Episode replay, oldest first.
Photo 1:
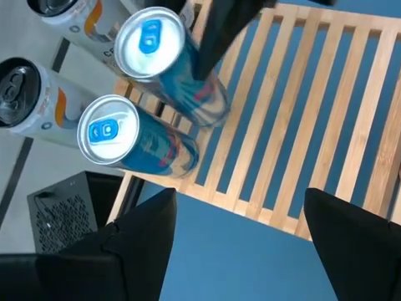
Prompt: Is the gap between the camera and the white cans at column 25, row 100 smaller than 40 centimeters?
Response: yes

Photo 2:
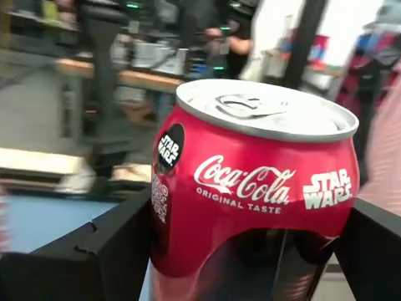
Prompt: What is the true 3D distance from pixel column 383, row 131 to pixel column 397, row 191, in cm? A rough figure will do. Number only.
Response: 55

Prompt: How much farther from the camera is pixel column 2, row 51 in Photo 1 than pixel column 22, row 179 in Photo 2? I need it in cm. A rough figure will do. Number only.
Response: 134

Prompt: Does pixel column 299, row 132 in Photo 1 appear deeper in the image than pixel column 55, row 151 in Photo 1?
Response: no

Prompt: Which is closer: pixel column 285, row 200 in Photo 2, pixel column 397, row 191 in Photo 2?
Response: pixel column 285, row 200 in Photo 2

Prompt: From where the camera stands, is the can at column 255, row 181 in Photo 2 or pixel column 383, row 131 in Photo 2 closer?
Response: can at column 255, row 181 in Photo 2

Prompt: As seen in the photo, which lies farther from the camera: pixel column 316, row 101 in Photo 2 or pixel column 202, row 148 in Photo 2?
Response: pixel column 316, row 101 in Photo 2

